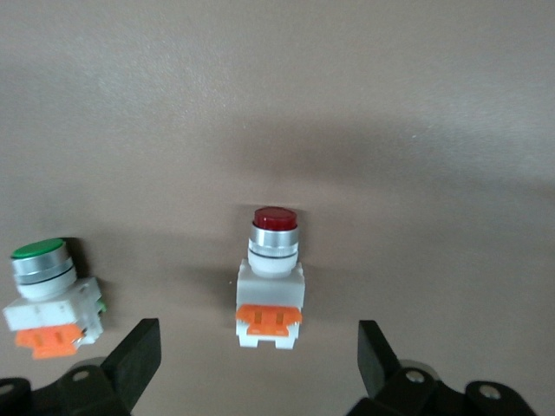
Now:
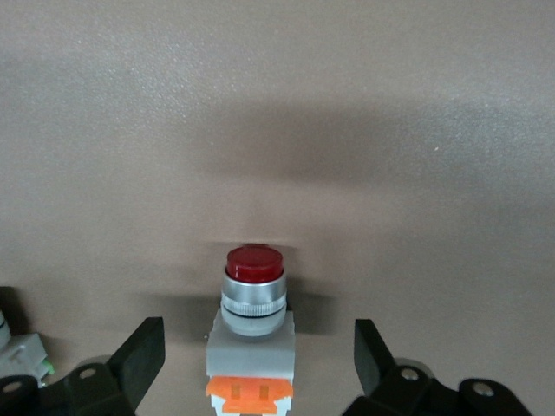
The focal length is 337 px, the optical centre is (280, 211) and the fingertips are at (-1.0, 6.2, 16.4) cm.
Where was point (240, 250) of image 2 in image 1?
[263, 209]
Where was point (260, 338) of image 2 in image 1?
[278, 275]
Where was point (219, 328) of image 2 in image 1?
[247, 266]
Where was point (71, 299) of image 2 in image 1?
[122, 254]
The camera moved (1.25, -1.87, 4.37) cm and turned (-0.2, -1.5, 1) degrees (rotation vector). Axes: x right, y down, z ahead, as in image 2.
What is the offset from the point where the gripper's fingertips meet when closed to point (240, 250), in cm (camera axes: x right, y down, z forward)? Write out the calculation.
Same point in image 1: (263, 209)
Lens distortion: small
Corrected for the turn = (263, 209) rotated by (0.2, 1.5, -1) degrees = (272, 208)
Shift in y = 208 - 250 = -42 px
Pixels from centre = 208 - 211 = -3 px
Depth = (focal length * move down - pixels from centre * move ahead) / shift = (337 * (-1.87) - (-3) * 4.37) / (-42) = (-630.19 - (-13.11)) / (-42) = -617.08 / (-42) = 14.7 cm
Right of the camera = (x - centre x) * depth / focal length = (240 - 280) * 14.7 / 337 = -1.7 cm
Down from the camera = (y - centre y) * depth / focal length = (250 - 211) * 14.7 / 337 = 1.7 cm
Offset = (right, down, depth) - fingertips = (-1.7, 1.7, 14.7) - (-1.0, 6.2, 16.4) = (-0.7, -4.5, -1.7) cm
Between the fingers? no
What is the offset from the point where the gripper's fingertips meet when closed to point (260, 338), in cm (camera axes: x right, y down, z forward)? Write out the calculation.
Same point in image 1: (278, 275)
Lens distortion: small
Corrected for the turn = (278, 275) rotated by (0.2, 1.5, -1) degrees = (288, 274)
Shift in y = 274 - 338 = -64 px
Pixels from centre = 274 - 211 = 63 px
Depth = (focal length * move down - pixels from centre * move ahead) / shift = (337 * (-1.87) - 63 * 4.37) / (-64) = (-630.19 - 275.31) / (-64) = -905.5 / (-64) = 14.1 cm
Right of the camera = (x - centre x) * depth / focal length = (260 - 280) * 14.1 / 337 = -0.8 cm
Down from the camera = (y - centre y) * depth / focal length = (338 - 211) * 14.1 / 337 = 5.3 cm
Offset = (right, down, depth) - fingertips = (-0.8, 5.3, 14.1) - (-1.0, 6.2, 16.4) = (0.2, -0.9, -2.3) cm
Between the fingers? maybe
